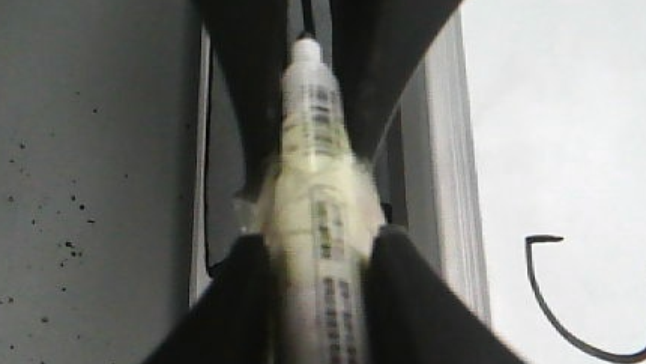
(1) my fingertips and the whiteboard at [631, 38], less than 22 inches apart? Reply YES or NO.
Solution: YES
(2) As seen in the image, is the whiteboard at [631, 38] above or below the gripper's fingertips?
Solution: above
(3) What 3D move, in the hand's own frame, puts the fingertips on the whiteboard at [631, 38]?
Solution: right 5.2 inches, down 0.8 inches and forward 7.9 inches
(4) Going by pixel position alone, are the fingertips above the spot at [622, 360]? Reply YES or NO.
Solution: YES
